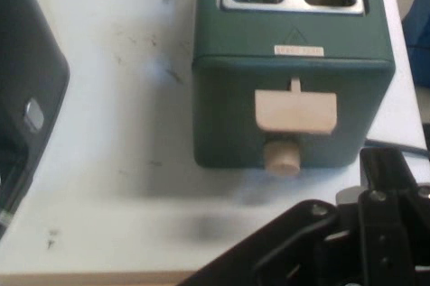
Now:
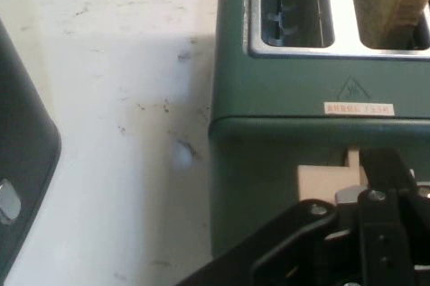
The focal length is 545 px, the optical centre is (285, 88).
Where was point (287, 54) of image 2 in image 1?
[249, 9]
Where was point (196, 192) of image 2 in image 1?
[180, 110]
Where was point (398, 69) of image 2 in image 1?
[330, 21]
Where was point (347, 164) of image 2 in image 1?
[290, 89]
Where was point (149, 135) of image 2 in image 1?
[141, 64]
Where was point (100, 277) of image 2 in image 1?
[108, 172]
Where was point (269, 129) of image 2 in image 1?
[235, 64]
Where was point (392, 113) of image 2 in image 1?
[322, 54]
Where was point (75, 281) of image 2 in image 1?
[88, 175]
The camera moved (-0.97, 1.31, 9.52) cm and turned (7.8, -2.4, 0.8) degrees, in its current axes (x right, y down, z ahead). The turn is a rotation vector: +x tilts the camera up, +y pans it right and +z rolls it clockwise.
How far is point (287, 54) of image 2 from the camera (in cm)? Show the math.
Same point in image 1: (249, 9)
Lens distortion: small
Corrected for the turn = (249, 9) rotated by (-7.8, 2.4, -0.8) degrees = (272, 84)
Parallax in y = 84 - 54 = 30 px
Pixels from centre = 84 - 88 = -4 px
Depth = (focal length * move down - pixels from centre * move ahead) / parallax = (545 * 1.31 - (-4) * 9.52) / 30 = (713.95 - (-38.08)) / 30 = 752.03 / 30 = 25.1 cm
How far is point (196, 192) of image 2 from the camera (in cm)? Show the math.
Same point in image 1: (180, 110)
Lens distortion: small
Corrected for the turn = (180, 110) rotated by (-7.8, 2.4, -0.8) degrees = (203, 186)
Parallax in x = 203 - 196 = 7 px, too small to triangulate
Depth ~ 37.9 cm
